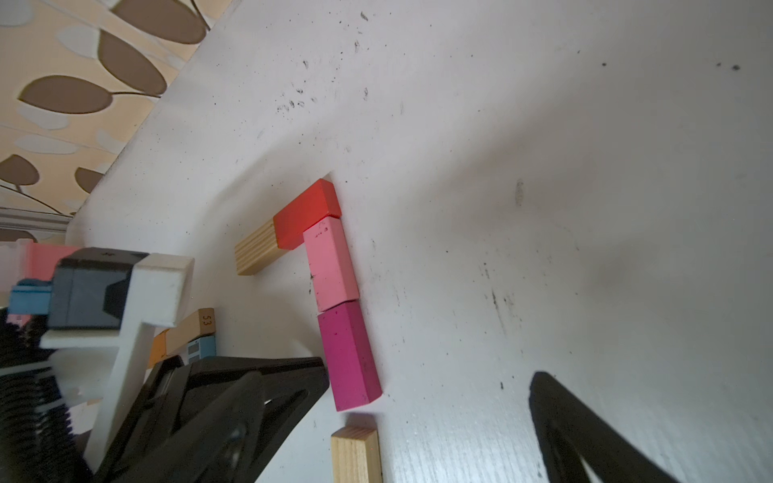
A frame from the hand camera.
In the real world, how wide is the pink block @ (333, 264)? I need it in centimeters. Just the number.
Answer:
3.3
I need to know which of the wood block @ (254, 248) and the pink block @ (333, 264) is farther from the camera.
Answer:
wood block
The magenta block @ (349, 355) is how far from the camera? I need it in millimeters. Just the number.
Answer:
182
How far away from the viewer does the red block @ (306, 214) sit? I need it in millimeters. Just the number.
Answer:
216
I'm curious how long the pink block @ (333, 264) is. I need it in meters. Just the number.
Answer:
0.059
